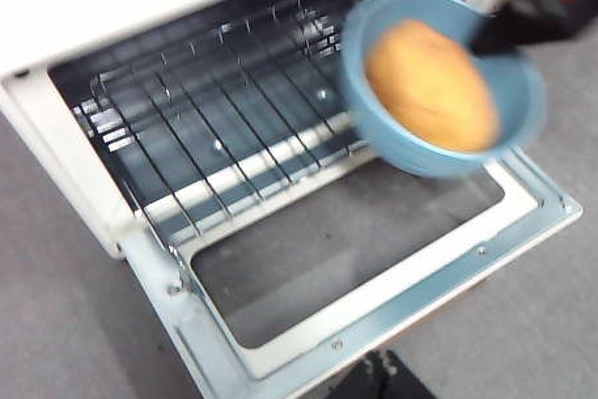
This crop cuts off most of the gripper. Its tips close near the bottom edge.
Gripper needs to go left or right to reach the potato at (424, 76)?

right

